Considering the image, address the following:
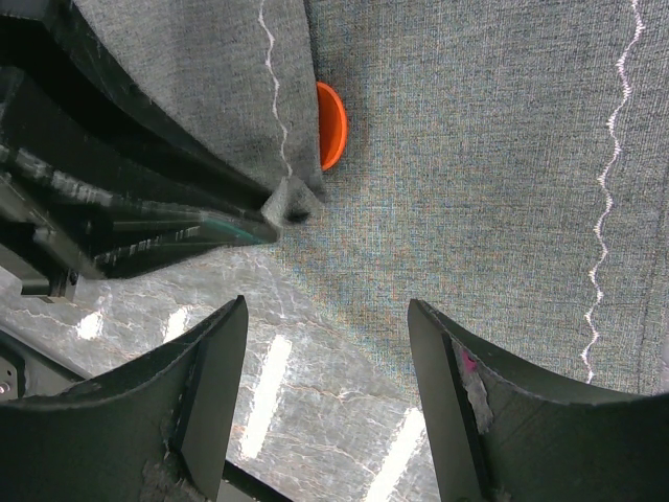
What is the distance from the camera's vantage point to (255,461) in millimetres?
321

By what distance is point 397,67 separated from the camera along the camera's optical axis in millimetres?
196

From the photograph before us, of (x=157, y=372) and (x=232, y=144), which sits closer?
(x=157, y=372)

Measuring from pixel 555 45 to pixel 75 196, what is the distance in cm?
19.7

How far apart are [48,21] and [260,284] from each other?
176 millimetres

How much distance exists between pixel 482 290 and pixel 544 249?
0.119ft

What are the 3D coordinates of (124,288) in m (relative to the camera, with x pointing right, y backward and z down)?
(-0.159, -0.313, 0.028)

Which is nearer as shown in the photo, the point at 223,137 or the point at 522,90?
the point at 522,90

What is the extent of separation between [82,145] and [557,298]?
0.21 m

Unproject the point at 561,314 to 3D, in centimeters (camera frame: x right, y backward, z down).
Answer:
(11.5, -20.4, 3.1)

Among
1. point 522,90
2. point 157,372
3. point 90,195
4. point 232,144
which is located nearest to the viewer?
point 157,372

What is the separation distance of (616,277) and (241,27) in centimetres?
22.0

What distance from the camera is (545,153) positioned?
185 mm

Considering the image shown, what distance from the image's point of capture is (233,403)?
130 mm

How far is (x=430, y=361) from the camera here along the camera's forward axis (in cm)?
11.9

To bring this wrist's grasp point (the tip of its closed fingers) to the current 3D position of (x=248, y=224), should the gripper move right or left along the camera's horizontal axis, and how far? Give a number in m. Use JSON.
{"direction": "left", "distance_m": 0.036}

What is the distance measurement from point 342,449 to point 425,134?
0.708 feet

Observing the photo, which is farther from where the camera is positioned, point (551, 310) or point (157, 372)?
point (551, 310)

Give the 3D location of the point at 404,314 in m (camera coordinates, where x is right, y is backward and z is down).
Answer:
(0.041, -0.233, 0.036)

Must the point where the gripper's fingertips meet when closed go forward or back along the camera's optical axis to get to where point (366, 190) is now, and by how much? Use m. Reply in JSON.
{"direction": "forward", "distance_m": 0.071}

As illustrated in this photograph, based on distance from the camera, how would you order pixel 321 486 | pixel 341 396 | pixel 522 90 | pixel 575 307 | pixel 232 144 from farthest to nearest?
pixel 321 486 > pixel 341 396 > pixel 232 144 > pixel 575 307 > pixel 522 90

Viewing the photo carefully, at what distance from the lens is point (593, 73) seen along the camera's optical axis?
6.69 inches

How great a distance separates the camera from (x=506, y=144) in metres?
0.19

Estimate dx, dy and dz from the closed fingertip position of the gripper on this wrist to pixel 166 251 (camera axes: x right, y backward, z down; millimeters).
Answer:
(-73, -37, -21)

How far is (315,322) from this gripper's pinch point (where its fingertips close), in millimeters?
114

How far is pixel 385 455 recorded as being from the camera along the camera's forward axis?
0.894ft

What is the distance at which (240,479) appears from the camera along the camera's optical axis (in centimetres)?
33.7
